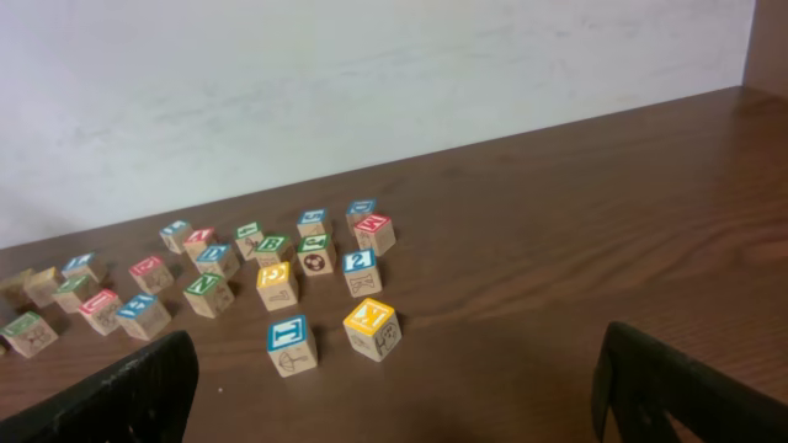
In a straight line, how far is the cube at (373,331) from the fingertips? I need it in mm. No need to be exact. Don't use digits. one hundred ninety-nine millimetres
